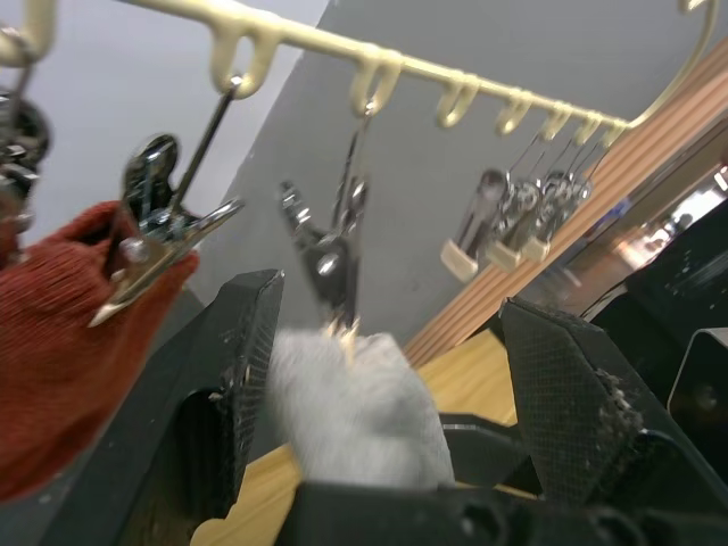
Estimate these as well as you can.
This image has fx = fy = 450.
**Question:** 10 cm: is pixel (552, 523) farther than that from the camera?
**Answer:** No

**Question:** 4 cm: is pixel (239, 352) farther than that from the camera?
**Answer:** Yes

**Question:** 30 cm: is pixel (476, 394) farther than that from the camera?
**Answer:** Yes

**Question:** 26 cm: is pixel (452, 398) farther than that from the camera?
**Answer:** Yes

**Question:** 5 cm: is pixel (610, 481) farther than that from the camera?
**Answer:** Yes

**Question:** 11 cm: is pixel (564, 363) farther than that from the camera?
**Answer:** No

